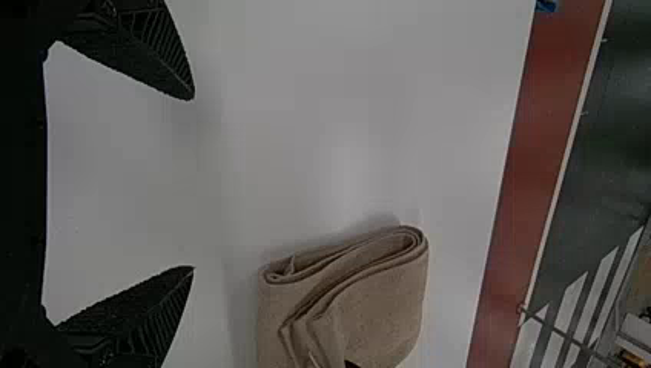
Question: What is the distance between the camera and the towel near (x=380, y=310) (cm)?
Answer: 39 cm.

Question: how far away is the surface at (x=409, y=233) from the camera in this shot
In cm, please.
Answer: 39 cm.

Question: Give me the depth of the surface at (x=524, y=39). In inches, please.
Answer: 17 in.

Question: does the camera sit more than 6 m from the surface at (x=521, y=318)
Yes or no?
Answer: No.

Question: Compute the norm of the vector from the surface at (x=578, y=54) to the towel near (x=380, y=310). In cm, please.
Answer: 264 cm.

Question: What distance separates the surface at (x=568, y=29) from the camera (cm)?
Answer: 205 cm.

